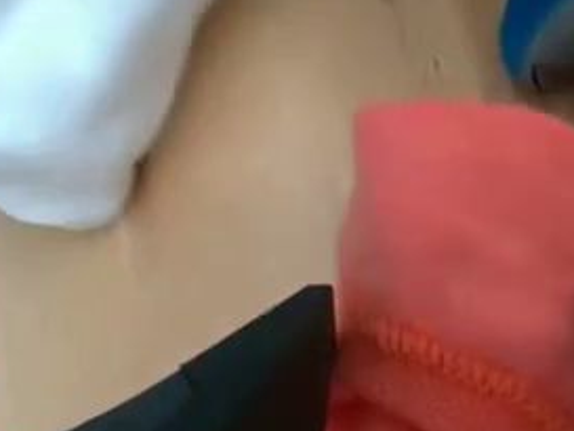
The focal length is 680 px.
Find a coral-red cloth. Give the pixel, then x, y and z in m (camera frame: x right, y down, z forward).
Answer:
(474, 276), at (0.027, 0.009, 0.097)

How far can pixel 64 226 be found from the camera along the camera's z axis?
6.85 inches

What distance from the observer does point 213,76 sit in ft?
0.570

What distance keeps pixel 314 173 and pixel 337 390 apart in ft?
0.220

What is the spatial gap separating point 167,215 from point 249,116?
0.030 m

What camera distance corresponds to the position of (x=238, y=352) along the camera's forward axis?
0.081 m

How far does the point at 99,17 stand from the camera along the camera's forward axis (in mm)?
150

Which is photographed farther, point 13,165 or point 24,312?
point 24,312

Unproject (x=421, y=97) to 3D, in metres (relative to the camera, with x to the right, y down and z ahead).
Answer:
(0.031, -0.027, 0.153)

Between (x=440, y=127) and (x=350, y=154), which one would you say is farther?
(x=350, y=154)

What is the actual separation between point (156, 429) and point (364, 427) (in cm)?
4.4

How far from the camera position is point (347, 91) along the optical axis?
0.160 meters

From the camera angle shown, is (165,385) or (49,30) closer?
(165,385)

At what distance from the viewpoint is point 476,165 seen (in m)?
0.099

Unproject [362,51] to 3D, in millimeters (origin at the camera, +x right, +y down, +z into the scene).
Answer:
(18, -39, 161)

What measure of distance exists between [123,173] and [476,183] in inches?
3.81

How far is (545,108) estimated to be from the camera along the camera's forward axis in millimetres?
144

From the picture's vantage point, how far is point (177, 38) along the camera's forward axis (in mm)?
165
